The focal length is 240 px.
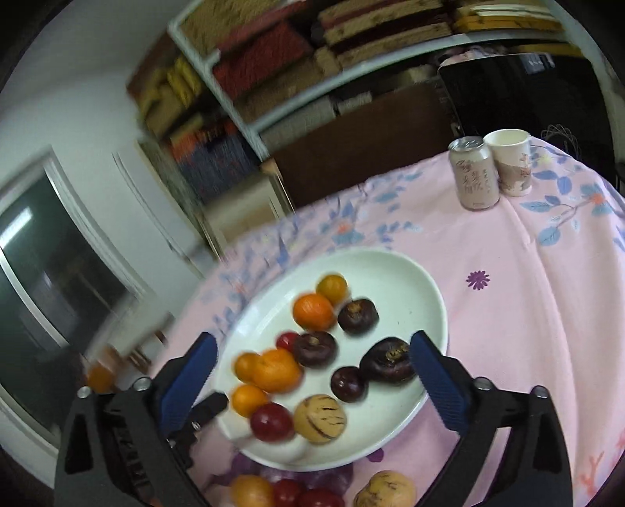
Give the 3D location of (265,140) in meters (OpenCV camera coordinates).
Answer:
(-0.249, -0.641, 1.089)

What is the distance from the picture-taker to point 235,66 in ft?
2.403

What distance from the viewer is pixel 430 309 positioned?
0.608 feet

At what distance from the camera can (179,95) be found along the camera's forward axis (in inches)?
38.20

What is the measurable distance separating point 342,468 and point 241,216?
1.290 metres

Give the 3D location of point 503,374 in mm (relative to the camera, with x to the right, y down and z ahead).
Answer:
(145, 82, 127)

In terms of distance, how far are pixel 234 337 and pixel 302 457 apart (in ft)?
0.613

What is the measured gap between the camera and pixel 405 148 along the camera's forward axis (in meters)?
0.882

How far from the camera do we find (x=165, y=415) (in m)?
0.057

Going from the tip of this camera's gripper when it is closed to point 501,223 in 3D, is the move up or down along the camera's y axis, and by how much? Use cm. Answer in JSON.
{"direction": "up", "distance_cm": 9.1}

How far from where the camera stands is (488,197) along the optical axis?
249 millimetres

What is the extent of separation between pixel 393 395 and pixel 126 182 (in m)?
1.559

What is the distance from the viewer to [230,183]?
1.333 metres

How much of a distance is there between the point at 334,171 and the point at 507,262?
0.948 m

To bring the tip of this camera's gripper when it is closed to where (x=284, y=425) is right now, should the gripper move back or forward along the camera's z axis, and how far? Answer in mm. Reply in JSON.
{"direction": "forward", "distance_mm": 36}

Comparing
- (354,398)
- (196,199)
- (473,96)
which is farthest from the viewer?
(196,199)

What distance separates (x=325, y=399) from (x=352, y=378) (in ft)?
0.087

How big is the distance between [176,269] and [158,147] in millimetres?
841

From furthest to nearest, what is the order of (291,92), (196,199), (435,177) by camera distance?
(196,199), (291,92), (435,177)

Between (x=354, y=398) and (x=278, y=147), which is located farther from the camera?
(x=278, y=147)

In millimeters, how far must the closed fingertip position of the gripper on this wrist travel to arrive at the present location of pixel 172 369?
78

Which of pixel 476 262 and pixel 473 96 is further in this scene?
pixel 473 96

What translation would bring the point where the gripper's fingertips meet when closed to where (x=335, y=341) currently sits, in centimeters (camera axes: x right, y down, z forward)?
(1.9, 3.5, 9.4)

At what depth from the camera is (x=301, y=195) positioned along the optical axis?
1.135 meters

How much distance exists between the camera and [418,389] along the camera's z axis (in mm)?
143

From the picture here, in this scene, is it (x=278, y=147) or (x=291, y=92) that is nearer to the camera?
(x=291, y=92)

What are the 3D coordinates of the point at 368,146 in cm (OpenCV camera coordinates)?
(23.5, -52.0, 92.4)
